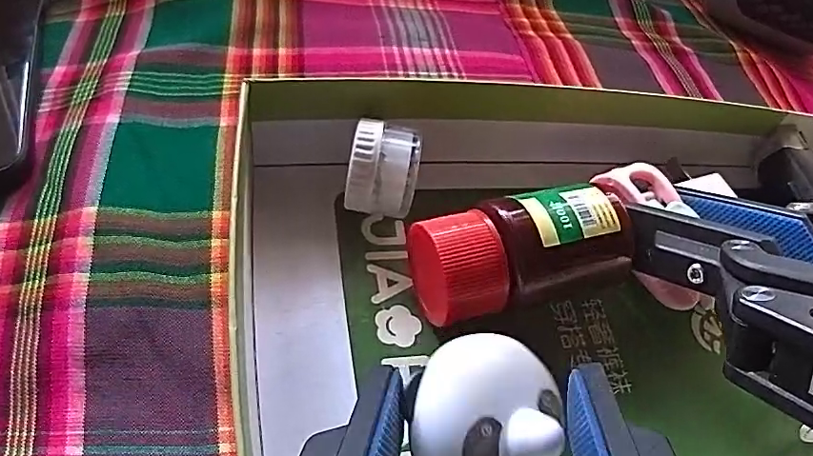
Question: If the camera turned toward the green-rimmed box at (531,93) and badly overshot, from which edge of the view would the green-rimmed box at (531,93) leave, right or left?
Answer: left

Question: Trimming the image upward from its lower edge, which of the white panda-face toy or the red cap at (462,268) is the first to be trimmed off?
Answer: the white panda-face toy

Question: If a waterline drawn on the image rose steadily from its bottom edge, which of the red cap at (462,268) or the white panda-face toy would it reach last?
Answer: the red cap

